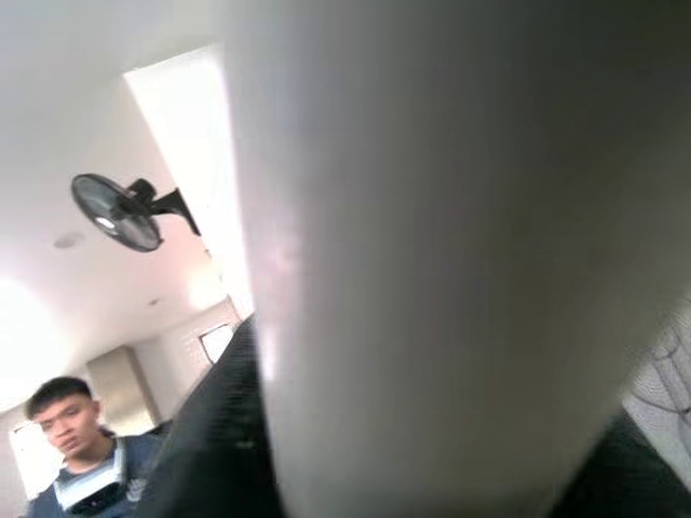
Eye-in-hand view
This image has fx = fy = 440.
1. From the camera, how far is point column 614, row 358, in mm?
66 millimetres
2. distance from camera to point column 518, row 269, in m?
0.054 metres
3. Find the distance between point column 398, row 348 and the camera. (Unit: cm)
6.1 centimetres
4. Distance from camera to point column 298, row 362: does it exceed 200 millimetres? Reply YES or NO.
NO
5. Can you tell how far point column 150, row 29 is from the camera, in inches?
32.6 inches
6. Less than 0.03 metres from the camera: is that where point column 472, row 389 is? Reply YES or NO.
NO
